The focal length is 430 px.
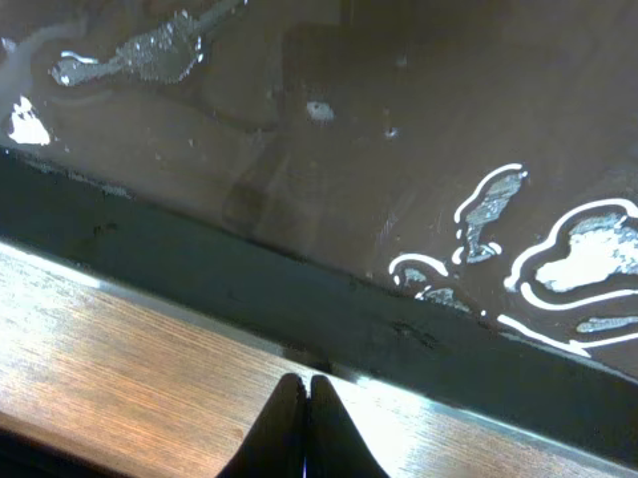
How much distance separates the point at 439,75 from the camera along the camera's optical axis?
0.221 feet

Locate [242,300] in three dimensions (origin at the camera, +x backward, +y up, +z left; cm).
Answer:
(-9.6, -1.4, 1.7)

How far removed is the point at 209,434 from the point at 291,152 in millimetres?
112

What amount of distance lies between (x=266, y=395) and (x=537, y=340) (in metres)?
0.075

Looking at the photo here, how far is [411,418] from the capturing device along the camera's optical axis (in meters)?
0.122

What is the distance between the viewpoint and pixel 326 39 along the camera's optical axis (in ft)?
0.222

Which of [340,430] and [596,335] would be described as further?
[596,335]

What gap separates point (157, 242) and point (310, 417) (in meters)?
0.051

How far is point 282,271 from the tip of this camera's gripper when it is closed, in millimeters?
28

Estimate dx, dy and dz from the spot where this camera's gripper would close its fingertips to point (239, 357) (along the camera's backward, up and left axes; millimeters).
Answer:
(-25, 1, 18)

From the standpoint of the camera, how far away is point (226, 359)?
12.1 cm

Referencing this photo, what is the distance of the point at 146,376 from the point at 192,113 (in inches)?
3.53

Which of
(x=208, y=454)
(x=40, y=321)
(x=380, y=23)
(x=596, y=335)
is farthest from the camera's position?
(x=208, y=454)

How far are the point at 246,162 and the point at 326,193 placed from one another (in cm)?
1.7

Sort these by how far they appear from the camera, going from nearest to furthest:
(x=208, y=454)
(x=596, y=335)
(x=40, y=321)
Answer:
1. (x=596, y=335)
2. (x=40, y=321)
3. (x=208, y=454)

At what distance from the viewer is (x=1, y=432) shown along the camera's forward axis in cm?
17.6

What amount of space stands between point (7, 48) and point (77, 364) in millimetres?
97

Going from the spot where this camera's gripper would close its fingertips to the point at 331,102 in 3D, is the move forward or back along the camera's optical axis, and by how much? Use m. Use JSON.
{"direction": "back", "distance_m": 0.021}

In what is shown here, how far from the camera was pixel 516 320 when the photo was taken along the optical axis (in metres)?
0.095

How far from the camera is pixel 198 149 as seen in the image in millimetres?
85

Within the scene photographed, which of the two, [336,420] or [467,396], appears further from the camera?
[467,396]

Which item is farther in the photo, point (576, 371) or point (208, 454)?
point (208, 454)

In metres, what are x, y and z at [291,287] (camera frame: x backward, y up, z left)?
(-0.098, -0.011, 0.006)

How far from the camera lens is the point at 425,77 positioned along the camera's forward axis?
0.068 metres

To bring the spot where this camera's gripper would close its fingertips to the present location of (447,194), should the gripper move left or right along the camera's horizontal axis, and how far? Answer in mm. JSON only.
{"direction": "right", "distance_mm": 27}

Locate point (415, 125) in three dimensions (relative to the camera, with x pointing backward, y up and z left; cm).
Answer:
(-7.3, 1.9, -1.6)

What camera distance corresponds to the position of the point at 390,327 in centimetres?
9.7
